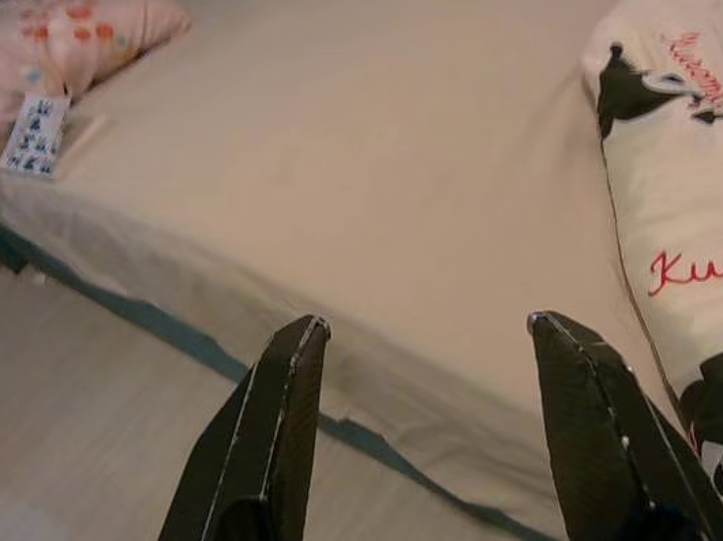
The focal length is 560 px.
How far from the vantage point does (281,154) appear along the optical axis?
2.671ft

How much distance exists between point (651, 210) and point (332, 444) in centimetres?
66.3

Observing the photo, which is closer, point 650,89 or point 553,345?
point 553,345

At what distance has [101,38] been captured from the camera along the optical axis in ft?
3.694

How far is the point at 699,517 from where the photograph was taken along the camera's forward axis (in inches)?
2.44

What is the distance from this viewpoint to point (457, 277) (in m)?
0.609

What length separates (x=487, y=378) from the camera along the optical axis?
21.09 inches

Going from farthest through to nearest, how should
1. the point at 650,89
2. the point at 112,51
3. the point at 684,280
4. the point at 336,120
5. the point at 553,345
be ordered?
the point at 112,51 > the point at 336,120 > the point at 650,89 > the point at 684,280 > the point at 553,345

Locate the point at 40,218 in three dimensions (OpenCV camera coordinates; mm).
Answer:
(-546, -88, 991)

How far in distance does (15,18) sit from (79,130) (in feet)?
1.069

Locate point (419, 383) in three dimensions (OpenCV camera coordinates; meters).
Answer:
(0.061, 0.118, 0.582)

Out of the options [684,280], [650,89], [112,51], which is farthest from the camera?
[112,51]

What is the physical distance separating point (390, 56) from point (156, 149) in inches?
15.85

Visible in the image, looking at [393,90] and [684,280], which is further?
[393,90]

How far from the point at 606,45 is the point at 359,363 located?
546mm

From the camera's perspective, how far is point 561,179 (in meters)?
0.672

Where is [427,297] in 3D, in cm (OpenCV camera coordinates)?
(7.1, 3.0, 60.0)

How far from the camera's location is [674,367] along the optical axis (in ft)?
1.515

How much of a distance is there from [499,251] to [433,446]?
0.796 ft

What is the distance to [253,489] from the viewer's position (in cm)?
6.8

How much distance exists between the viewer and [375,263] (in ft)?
2.114

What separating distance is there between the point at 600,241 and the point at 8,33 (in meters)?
1.101

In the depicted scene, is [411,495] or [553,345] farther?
[411,495]
